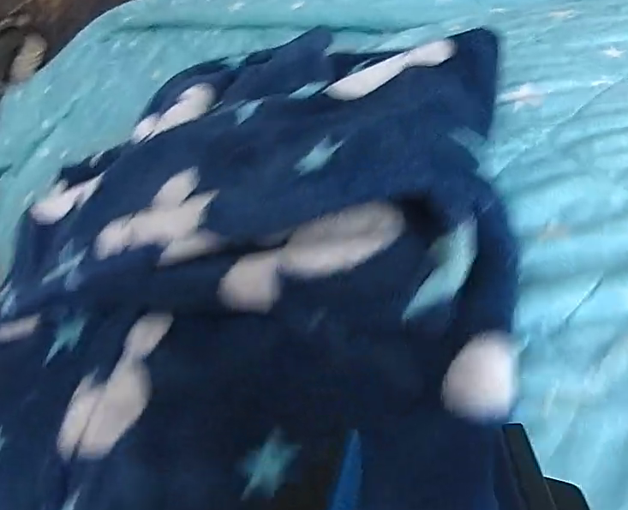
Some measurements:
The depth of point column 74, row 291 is 314 mm.
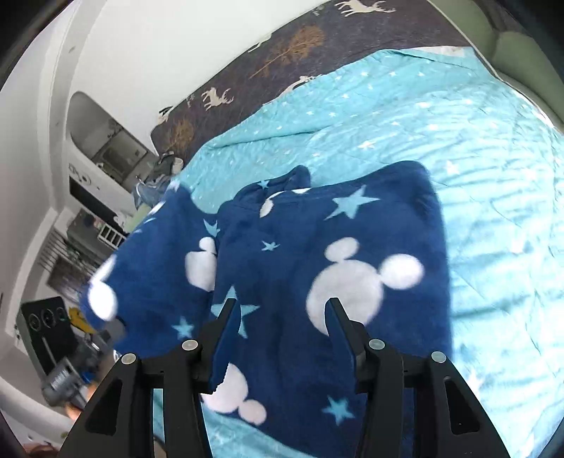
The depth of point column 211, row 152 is 1018 mm.
